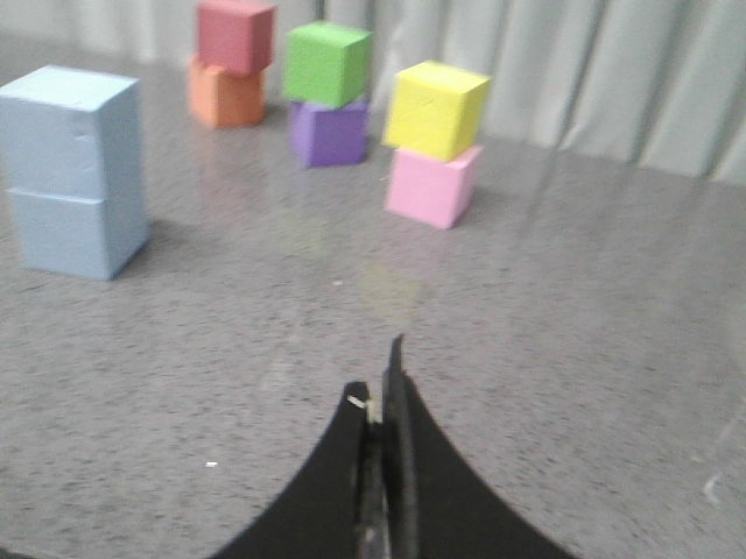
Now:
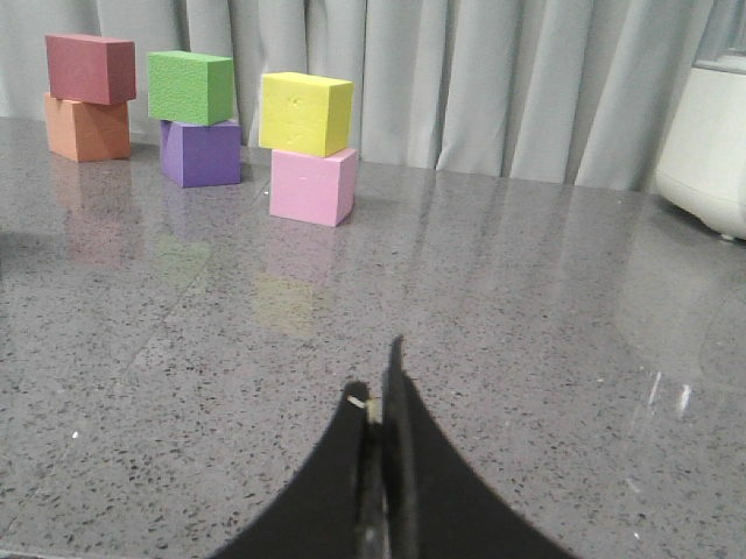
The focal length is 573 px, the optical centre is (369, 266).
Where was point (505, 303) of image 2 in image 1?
[611, 349]
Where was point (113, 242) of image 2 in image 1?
[244, 238]
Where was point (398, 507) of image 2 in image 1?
on the gripper
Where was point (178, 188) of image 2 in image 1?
[303, 168]
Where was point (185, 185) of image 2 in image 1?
[310, 166]
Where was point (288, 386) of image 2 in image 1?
hidden
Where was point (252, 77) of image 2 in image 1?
[382, 38]
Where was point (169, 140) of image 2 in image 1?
[298, 118]
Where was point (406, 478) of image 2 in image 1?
on the gripper
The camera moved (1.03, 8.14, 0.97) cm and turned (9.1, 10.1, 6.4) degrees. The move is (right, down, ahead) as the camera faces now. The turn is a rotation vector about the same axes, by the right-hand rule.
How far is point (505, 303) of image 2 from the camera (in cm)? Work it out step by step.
In image 1: (611, 349)
Lens distortion: small
Corrected for the turn = (611, 349) rotated by (-9.1, -10.1, -6.4) degrees = (517, 415)
Parallax in y = 415 − 303 = 112 px
Pixels from centre = 415 − 266 = 149 px
Depth = (focal length × move down − pixels from centre × move ahead) ÷ parallax = (573 × 8.14 − 149 × 0.97) ÷ 112 = (4664.22 − 144.53) ÷ 112 = 4519.69 ÷ 112 = 40.4 cm
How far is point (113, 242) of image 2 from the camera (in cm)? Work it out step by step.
In image 1: (244, 238)
Lens distortion: small
Corrected for the turn = (244, 238) rotated by (-9.1, -10.1, -6.4) degrees = (134, 351)
Parallax in y = 351 − 242 = 109 px
Pixels from centre = 351 − 266 = 85 px
Depth = (focal length × move down − pixels from centre × move ahead) ÷ parallax = (573 × 8.14 − 85 × 0.97) ÷ 109 = (4664.22 − 82.45) ÷ 109 = 4581.77 ÷ 109 = 42.0 cm
